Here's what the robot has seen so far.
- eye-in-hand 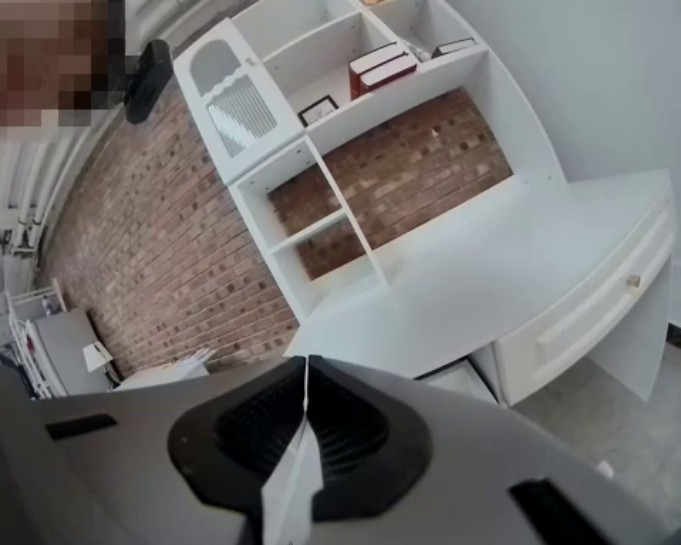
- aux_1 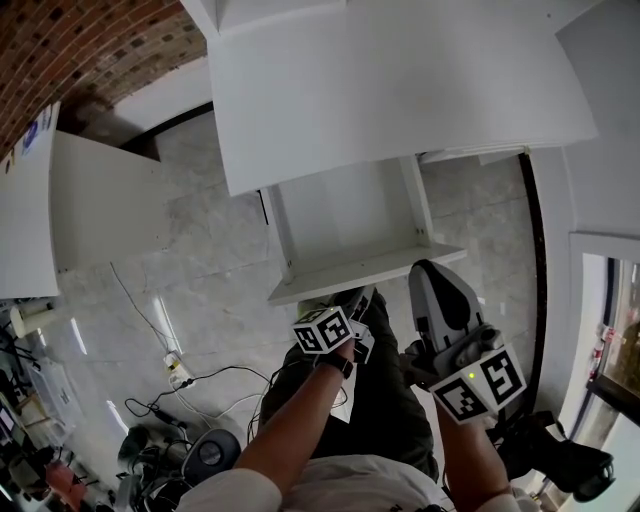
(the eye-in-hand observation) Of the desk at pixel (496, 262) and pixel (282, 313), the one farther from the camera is pixel (282, 313).
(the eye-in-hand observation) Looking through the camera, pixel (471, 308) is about 13 inches away.
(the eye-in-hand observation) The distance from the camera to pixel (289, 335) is 40 inches.
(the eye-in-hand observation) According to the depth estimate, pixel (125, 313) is 44 inches from the camera.
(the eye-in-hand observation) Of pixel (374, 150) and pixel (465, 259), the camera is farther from pixel (374, 150).
